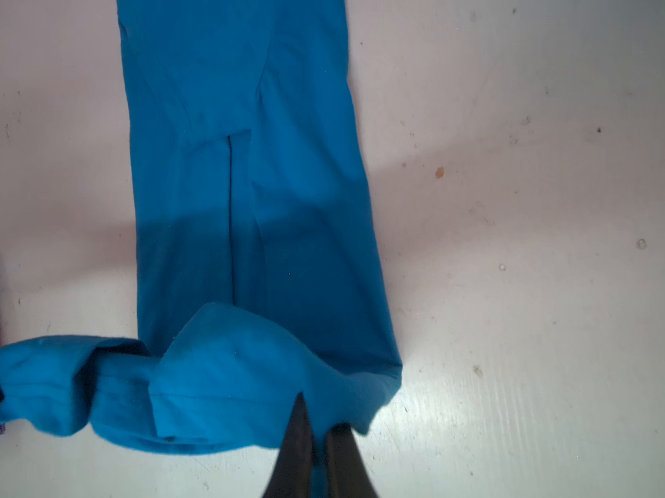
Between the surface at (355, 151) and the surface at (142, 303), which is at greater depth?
surface at (142, 303)
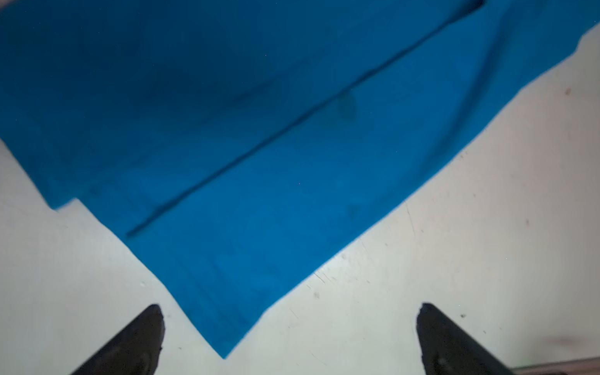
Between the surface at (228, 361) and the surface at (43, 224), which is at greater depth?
surface at (228, 361)
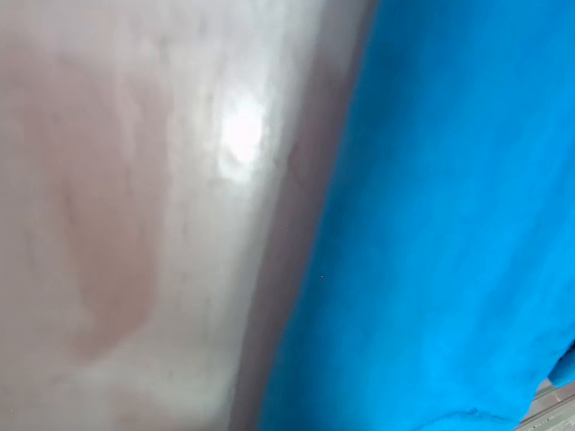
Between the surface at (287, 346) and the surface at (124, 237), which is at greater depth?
surface at (287, 346)
